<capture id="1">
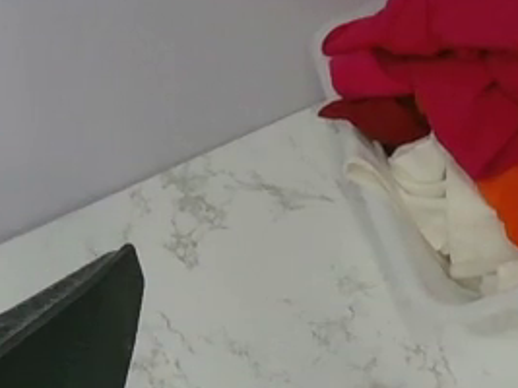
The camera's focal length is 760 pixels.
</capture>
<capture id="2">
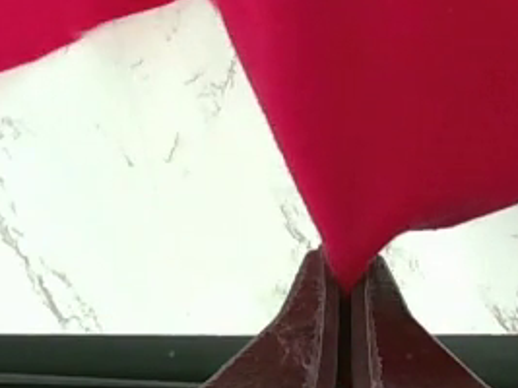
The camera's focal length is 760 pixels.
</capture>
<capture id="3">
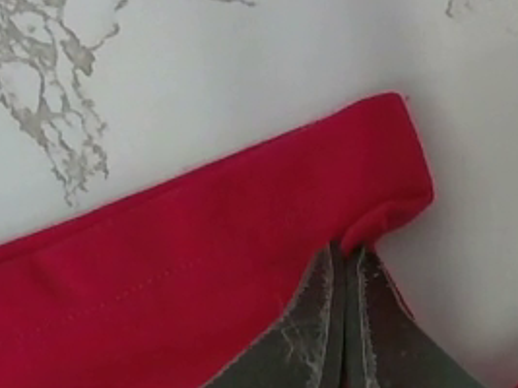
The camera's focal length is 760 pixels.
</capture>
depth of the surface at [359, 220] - 15.1 centimetres
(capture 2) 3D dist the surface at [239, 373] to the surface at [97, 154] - 24.5 centimetres
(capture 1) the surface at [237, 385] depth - 62.4 centimetres
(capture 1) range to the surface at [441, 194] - 55.8 centimetres
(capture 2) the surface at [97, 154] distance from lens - 32.3 centimetres
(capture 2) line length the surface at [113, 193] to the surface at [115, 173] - 0.9 centimetres
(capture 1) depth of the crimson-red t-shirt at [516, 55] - 52.7 centimetres
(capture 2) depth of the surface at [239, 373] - 8.9 centimetres
